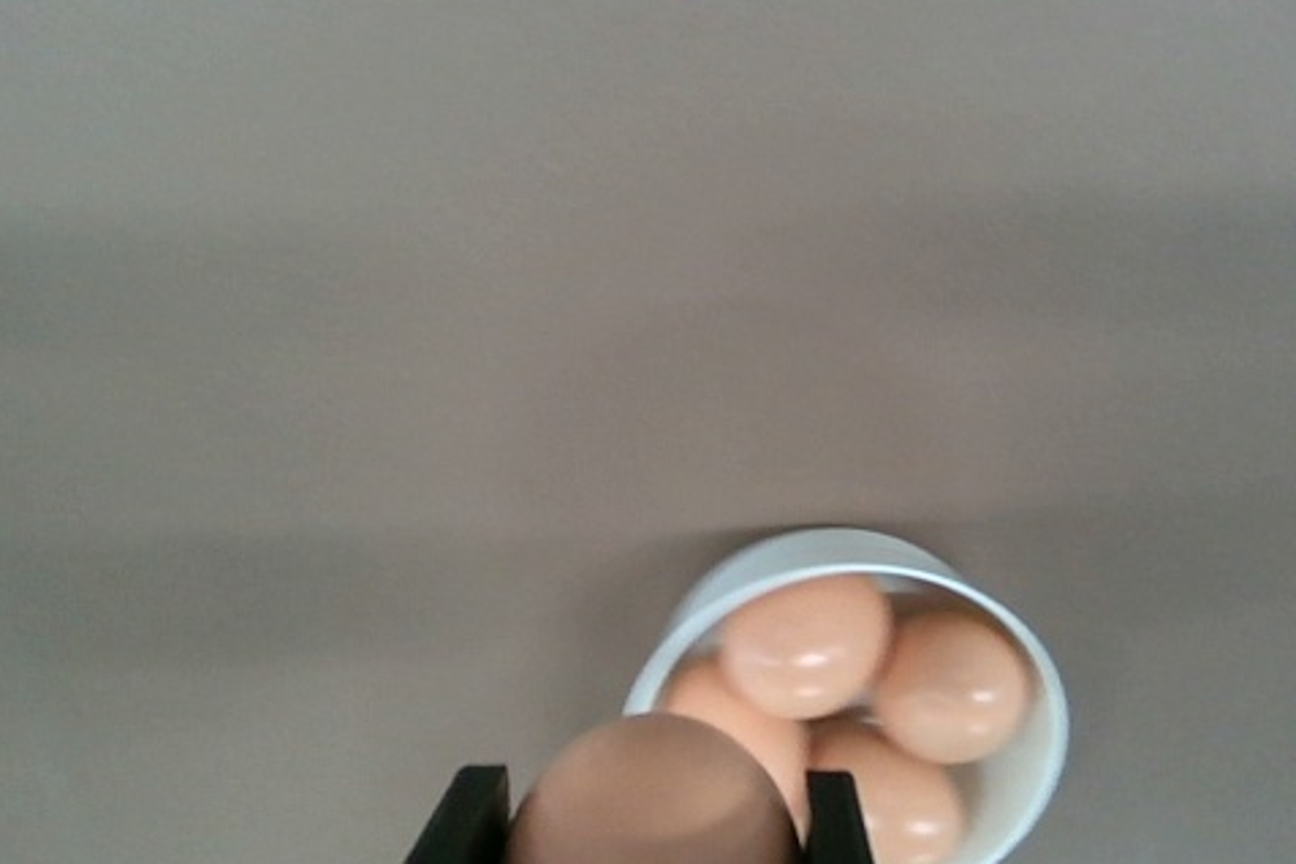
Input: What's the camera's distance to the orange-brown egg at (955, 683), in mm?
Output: 274 mm.
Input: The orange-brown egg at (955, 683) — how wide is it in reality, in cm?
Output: 3.8 cm.
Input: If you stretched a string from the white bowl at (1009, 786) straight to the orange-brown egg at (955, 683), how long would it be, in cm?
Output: 4.4 cm.
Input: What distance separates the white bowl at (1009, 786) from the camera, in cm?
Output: 29.4 cm.
